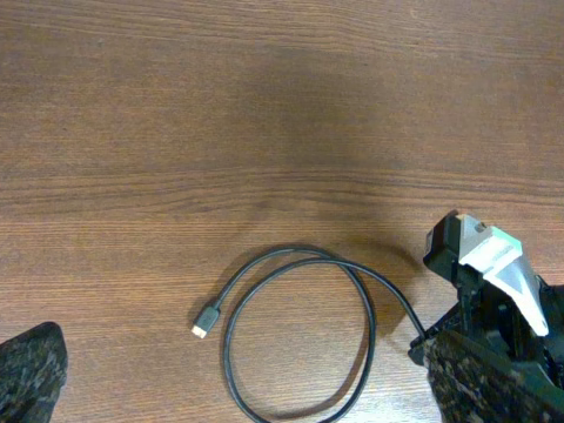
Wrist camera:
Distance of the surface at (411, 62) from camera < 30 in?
yes
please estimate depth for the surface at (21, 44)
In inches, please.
12.8 in
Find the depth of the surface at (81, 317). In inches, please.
11.6 in
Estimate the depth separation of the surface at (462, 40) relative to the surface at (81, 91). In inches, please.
4.7 in
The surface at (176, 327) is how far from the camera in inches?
12.3 in
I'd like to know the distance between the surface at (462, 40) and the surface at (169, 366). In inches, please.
18.2 in
